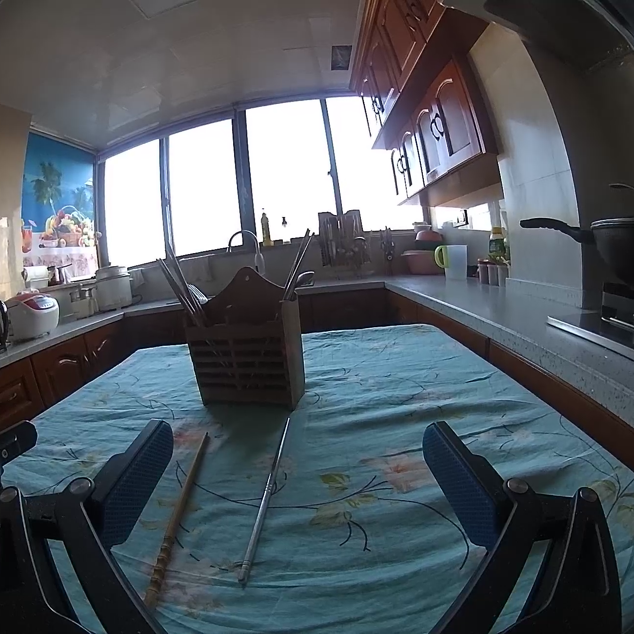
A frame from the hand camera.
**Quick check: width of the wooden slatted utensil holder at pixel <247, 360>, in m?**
about 0.16 meters

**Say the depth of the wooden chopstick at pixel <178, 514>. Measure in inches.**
about 8 inches

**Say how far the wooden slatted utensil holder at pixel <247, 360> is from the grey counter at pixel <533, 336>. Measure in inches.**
about 17 inches

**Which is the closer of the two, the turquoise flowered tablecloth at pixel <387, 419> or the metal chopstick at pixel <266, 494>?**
the metal chopstick

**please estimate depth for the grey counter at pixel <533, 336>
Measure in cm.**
about 36 centimeters

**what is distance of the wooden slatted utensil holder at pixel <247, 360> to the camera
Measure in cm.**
about 38 centimeters

